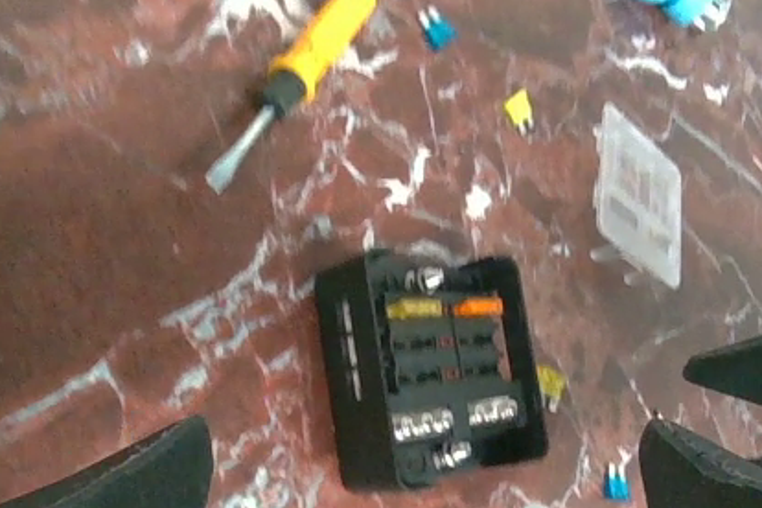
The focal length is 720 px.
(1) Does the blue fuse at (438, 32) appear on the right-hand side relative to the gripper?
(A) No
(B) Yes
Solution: B
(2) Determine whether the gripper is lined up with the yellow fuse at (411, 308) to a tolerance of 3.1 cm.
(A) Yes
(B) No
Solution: B
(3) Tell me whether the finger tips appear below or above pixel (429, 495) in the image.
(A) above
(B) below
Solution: A
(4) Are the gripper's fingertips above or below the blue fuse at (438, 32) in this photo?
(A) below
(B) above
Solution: A
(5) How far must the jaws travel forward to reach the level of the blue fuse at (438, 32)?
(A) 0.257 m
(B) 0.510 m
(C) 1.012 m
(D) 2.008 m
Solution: A
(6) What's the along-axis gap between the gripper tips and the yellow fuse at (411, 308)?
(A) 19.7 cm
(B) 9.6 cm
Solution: B
